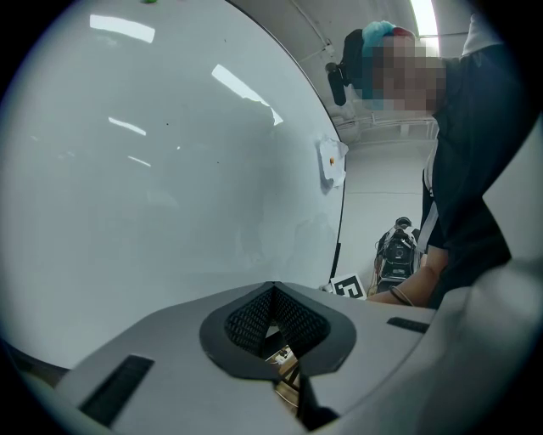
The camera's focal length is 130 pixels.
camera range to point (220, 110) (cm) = 15.8
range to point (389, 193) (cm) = 156.5
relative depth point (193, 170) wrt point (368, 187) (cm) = -165.2
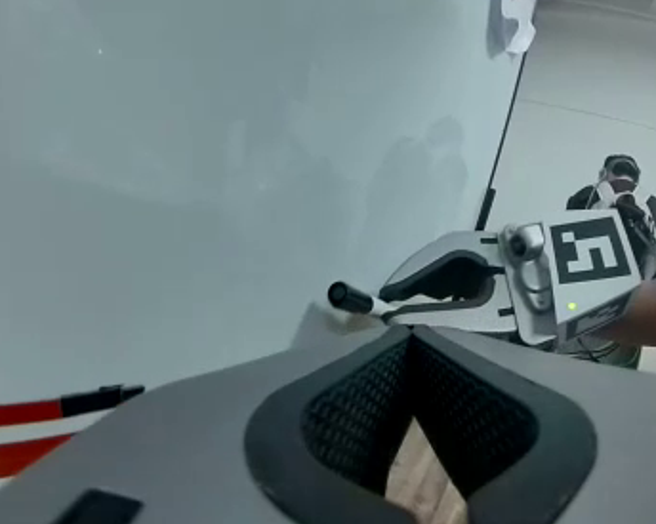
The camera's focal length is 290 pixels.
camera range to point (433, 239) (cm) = 37.1
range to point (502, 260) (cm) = 20.6
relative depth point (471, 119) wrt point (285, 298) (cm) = 12.6
